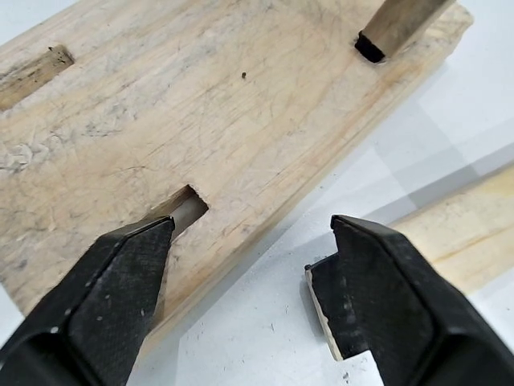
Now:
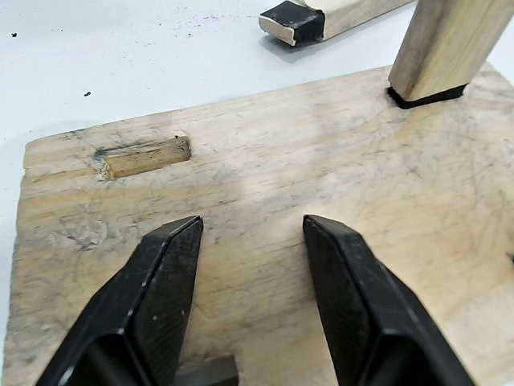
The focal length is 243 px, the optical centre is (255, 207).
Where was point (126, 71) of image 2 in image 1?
out of view
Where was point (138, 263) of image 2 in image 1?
on the gripper
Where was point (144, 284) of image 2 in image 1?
on the gripper
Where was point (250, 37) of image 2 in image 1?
out of view
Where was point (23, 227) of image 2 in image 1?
out of view
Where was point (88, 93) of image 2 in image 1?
out of view
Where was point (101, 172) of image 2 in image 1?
out of view
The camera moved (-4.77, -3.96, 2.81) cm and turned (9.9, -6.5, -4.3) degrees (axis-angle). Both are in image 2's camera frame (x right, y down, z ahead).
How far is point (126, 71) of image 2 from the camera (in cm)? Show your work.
Same point in image 1: out of view, so can't triangulate
Depth ≈ 16.9 cm
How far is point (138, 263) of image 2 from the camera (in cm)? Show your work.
Same point in image 1: it moves with the camera, so can't triangulate
Depth ≈ 6.5 cm
